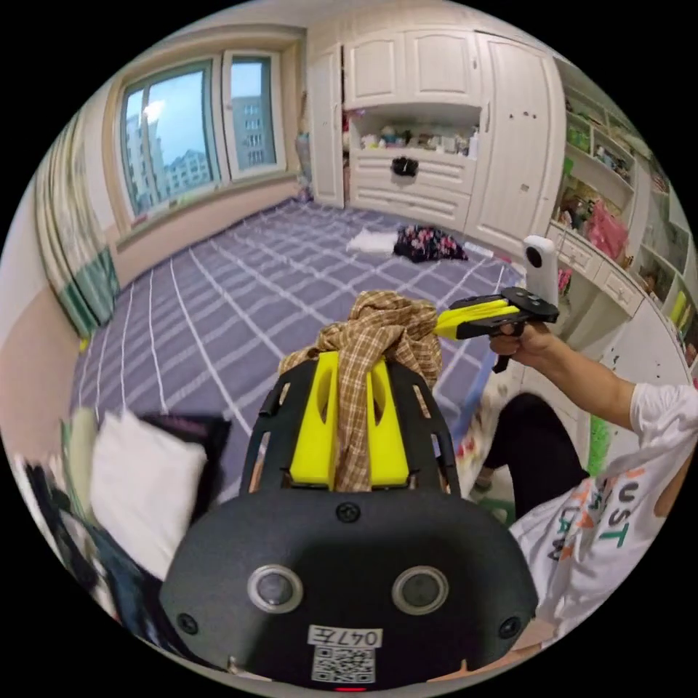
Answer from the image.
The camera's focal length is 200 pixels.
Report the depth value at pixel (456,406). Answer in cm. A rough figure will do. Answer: 43 centimeters
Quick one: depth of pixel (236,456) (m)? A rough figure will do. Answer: 0.35 meters
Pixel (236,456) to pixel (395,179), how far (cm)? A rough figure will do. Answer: 163 centimeters
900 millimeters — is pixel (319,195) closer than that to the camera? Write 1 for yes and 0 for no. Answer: 0
